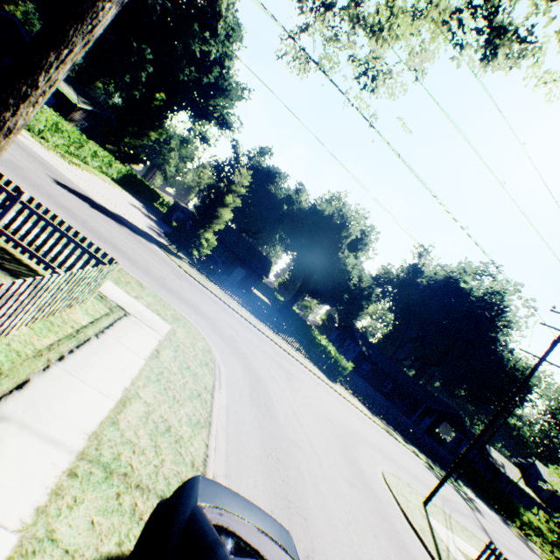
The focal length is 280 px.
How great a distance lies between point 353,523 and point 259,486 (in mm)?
3422

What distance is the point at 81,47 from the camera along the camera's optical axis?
4633mm

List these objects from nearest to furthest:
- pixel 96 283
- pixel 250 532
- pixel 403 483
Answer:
1. pixel 250 532
2. pixel 96 283
3. pixel 403 483

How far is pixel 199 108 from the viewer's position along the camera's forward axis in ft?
157

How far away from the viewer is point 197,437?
5.50 m

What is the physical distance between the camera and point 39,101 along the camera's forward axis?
15.1 feet

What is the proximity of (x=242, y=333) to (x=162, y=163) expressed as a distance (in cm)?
7664

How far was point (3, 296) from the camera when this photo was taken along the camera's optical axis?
352cm

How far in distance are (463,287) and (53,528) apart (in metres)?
73.8

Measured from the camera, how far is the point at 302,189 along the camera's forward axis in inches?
1916

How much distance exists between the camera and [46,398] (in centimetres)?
392

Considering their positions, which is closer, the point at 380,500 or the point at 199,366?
the point at 199,366

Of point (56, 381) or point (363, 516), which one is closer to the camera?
point (56, 381)

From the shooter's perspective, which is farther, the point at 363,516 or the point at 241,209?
the point at 241,209

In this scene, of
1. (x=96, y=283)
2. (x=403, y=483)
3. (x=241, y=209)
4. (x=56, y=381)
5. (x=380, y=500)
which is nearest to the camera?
(x=56, y=381)

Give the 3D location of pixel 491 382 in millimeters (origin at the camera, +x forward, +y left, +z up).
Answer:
(56250, -42451, -20654)

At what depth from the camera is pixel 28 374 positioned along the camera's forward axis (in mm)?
4020

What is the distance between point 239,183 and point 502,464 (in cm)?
6613

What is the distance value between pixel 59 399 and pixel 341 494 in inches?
309

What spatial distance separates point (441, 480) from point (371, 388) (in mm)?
31347

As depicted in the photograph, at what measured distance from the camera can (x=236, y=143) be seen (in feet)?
195

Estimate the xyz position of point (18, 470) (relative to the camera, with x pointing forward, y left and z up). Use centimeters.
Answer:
(299, 279, -203)

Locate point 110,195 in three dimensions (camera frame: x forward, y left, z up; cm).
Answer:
(2461, 1488, 742)
